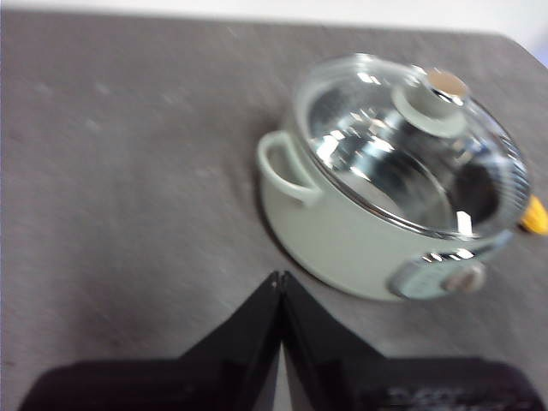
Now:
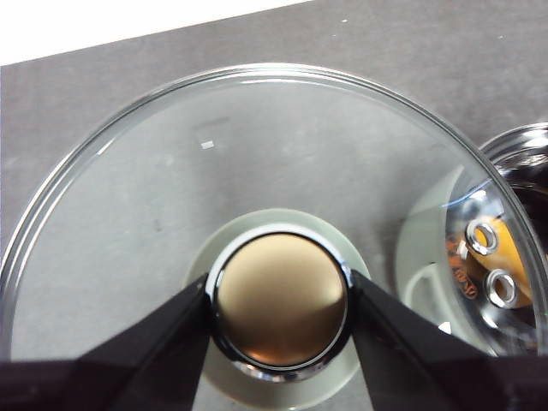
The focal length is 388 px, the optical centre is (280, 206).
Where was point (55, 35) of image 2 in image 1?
out of view
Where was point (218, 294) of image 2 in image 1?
moved
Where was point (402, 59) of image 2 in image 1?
[277, 60]
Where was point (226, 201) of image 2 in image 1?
[98, 128]
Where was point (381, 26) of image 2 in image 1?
[261, 39]
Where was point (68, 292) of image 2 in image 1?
out of view
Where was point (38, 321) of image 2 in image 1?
out of view
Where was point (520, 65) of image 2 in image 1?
hidden
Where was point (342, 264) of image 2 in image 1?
moved
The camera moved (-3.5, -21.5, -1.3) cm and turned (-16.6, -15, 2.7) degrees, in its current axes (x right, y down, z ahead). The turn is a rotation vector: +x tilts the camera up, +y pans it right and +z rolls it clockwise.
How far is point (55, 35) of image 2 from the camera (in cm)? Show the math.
Same point in image 1: out of view, so can't triangulate
Depth by eye ≈ 52.5 cm
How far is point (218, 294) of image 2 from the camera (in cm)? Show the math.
Same point in image 1: it moved, so can't triangulate
Depth by eye ≈ 10.9 cm
